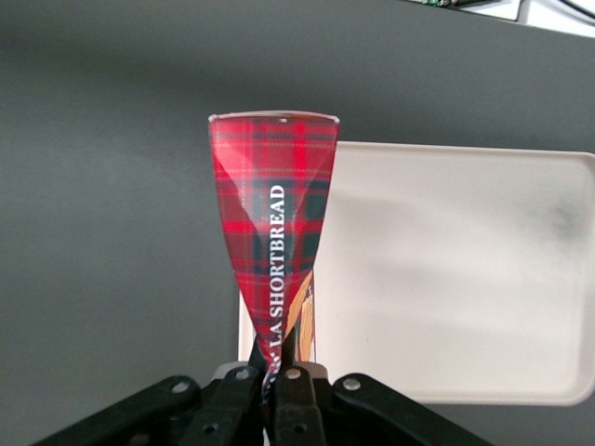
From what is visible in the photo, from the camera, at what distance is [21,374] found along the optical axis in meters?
0.38

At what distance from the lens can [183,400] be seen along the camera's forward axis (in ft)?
0.34

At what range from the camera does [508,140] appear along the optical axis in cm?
37.3

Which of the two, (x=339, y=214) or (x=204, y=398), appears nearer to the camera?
(x=204, y=398)

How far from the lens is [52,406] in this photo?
14.87 inches

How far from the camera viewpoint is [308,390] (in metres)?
0.11

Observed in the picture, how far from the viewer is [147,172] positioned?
366 mm

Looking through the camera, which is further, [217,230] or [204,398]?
[217,230]

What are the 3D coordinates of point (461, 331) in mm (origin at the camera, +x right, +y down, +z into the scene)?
(172, 110, 383)

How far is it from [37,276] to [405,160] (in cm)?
39.8

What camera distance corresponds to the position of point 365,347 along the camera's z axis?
381mm

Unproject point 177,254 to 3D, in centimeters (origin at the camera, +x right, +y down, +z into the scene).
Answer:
(-12.7, 2.7, 37.2)

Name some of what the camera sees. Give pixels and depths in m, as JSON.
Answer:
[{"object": "red cookie box", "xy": [274, 231], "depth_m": 0.113}]

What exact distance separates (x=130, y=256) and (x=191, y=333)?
0.333ft

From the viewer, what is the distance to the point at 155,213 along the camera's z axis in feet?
1.21

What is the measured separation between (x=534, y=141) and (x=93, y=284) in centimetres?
48.2

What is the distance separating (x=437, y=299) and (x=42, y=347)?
417 mm
